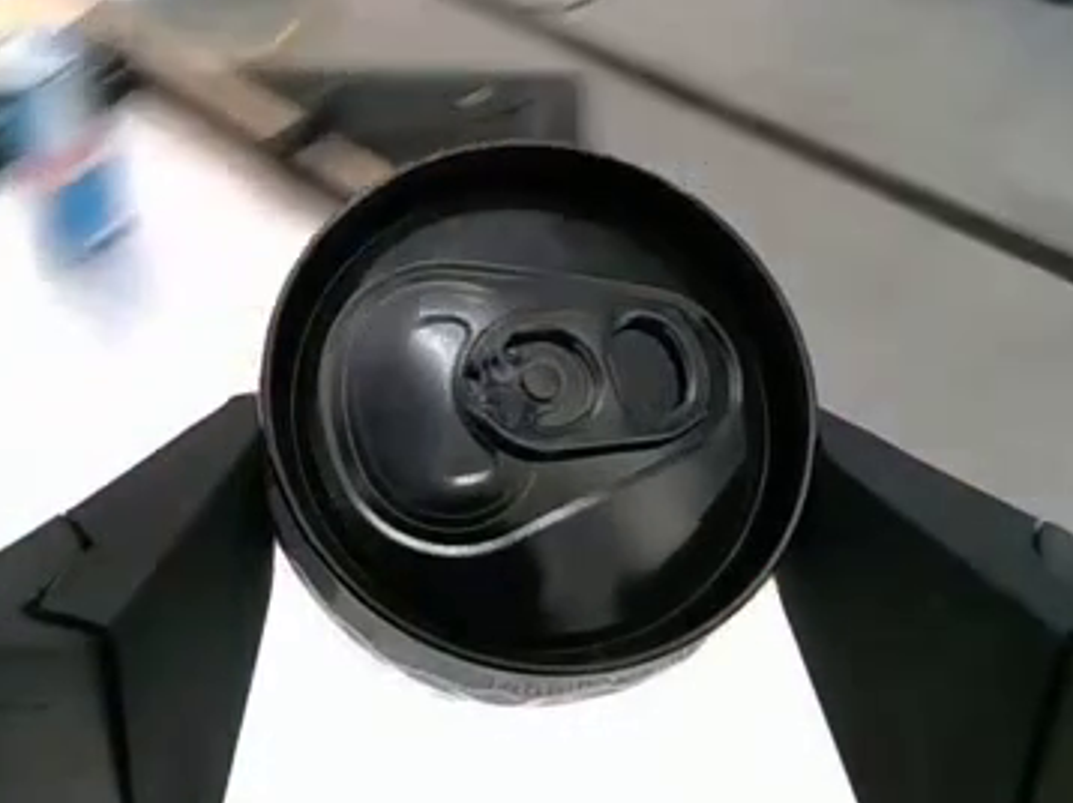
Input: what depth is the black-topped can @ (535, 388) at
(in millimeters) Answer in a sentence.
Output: Looking through the camera, the black-topped can @ (535, 388) is about 100 mm away.
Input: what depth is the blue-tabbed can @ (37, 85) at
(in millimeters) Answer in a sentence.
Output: Looking through the camera, the blue-tabbed can @ (37, 85) is about 502 mm away.
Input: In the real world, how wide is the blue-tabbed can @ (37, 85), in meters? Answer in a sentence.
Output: The estimated width of the blue-tabbed can @ (37, 85) is 0.058 m.
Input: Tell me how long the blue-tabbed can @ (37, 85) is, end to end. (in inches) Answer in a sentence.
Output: Taking its longest dimension, the blue-tabbed can @ (37, 85) measures about 5.2 in.
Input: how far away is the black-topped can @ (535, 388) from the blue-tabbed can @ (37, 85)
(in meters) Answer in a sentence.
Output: Between the blue-tabbed can @ (37, 85) and the black-topped can @ (535, 388), the distance is 0.471 m.
